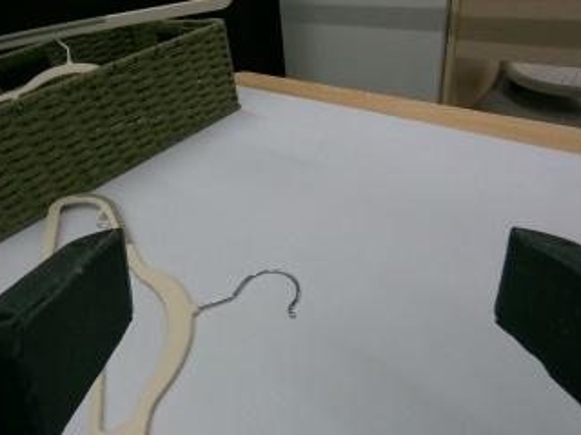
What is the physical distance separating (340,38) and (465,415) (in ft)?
5.206

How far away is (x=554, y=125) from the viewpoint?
454 millimetres

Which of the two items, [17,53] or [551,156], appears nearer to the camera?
[551,156]

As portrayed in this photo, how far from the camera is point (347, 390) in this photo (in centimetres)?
22.9

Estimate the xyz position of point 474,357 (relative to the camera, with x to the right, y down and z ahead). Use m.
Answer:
(0.108, 0.083, 0.235)

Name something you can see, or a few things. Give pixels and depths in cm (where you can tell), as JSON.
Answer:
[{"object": "green basket", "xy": [73, 116], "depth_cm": 40.1}, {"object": "counter", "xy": [402, 209], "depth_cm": 35.0}, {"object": "cream hanger", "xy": [178, 318]}]

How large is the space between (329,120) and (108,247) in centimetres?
45.4

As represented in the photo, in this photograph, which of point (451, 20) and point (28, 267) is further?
point (451, 20)

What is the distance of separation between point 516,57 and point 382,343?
137.9cm

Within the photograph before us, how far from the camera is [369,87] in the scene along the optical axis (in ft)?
5.326

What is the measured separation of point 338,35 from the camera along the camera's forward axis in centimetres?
156.4

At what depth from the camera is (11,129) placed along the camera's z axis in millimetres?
363

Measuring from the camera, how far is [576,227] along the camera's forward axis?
305 mm

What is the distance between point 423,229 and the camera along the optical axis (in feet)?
1.073

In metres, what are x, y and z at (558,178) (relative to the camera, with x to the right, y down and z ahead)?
(0.235, -0.034, 0.353)

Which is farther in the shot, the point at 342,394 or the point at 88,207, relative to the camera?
the point at 88,207

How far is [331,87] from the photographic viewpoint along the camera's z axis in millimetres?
627

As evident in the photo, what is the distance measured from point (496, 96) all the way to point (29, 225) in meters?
1.904
